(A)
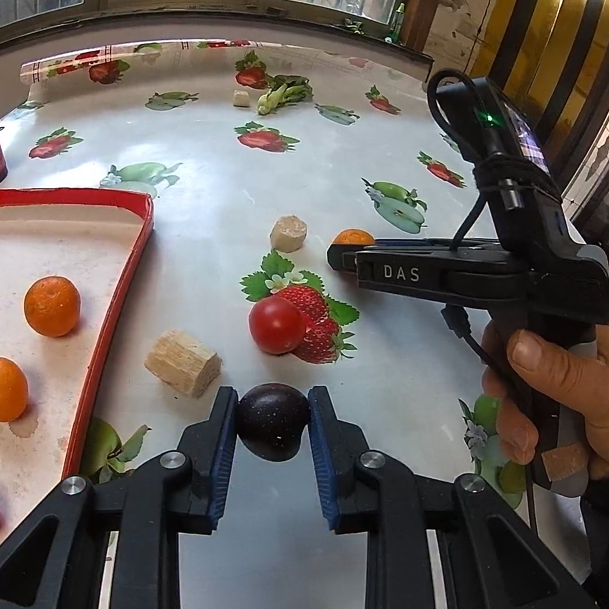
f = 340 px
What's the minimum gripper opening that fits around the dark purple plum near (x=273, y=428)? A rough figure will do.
roughly 1 inch
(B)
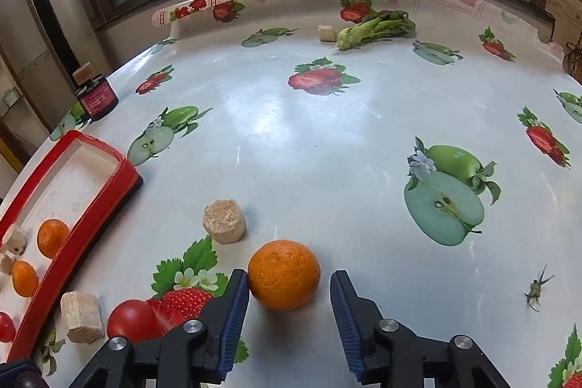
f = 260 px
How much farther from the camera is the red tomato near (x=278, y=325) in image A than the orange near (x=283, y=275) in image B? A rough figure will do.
3 inches
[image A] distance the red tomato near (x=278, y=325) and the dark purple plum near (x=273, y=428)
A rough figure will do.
roughly 3 inches
